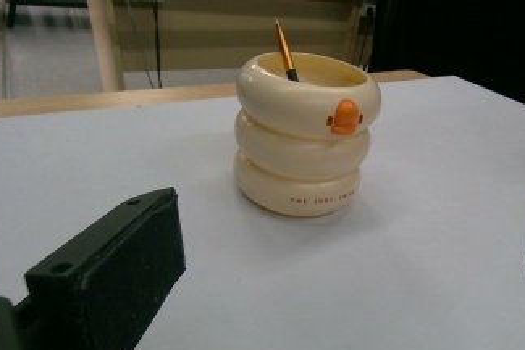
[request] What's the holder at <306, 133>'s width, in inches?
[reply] About 3.7 inches
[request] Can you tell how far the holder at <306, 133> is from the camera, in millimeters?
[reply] About 219 millimeters
